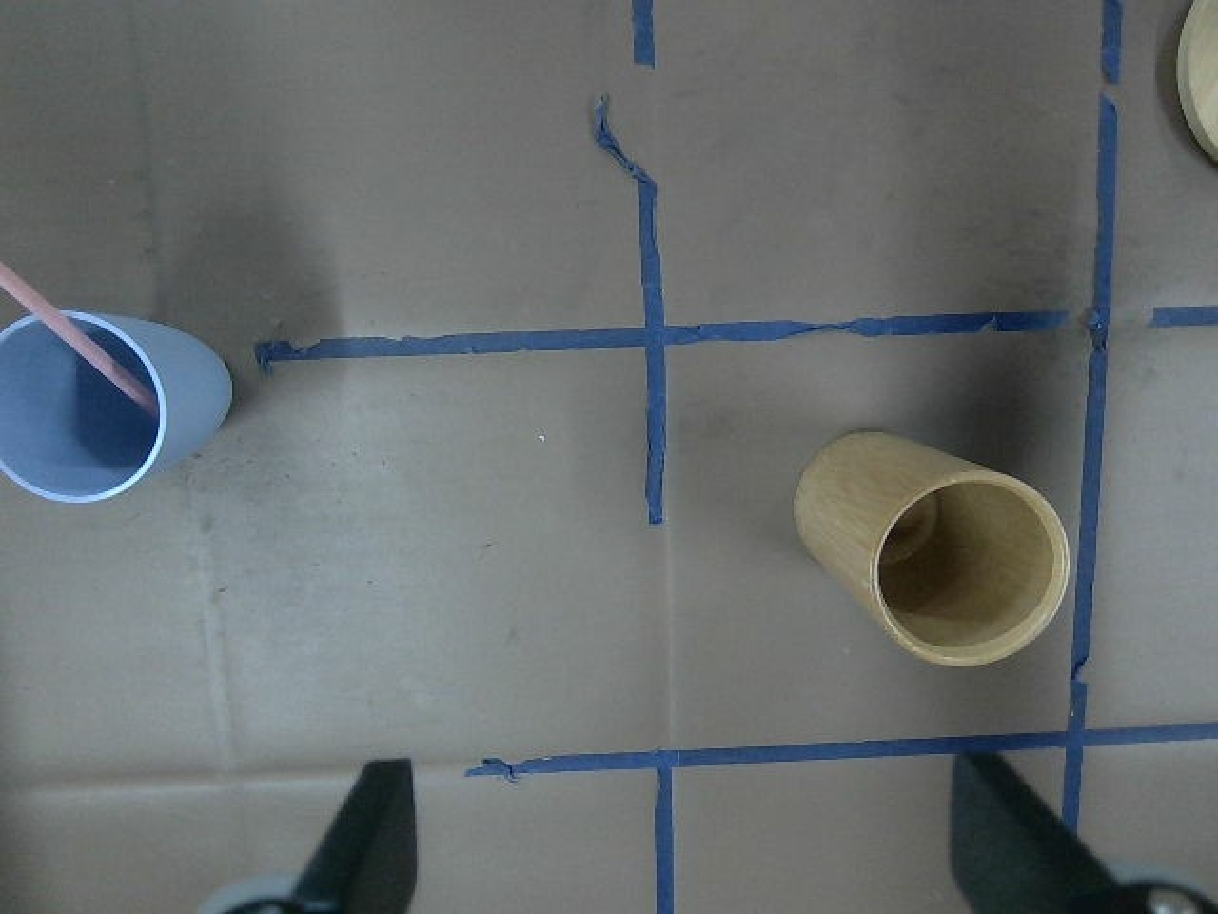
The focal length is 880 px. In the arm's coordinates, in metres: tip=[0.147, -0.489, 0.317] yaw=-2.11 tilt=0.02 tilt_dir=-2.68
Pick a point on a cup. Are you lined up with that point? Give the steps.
Cup: pixel (96, 410)
Spot straight below the gripper: (628, 504)
Error right in the picture ≈ -0.257 m
Error up in the picture ≈ 0.058 m
Picture right, in the arm's axes = (cos(yaw), sin(yaw)) = (cos(-2.11), sin(-2.11)) = (-0.513, -0.858)
Picture up, in the arm's axes = (-sin(yaw), cos(yaw)) = (0.858, -0.513)
Move = error right * picture right + error up * picture up = -0.257 * (-0.513, -0.858) + 0.058 * (0.858, -0.513) = (0.182, 0.191) m
Goal = tip + move = (0.147, -0.489) + (0.182, 0.191) = (0.329, -0.298) m
Length of the move = sqrt(0.182^2 + 0.191^2) = 0.264 m
Lined up (within 0.02 m)? 0.264 >= 0.02, so no
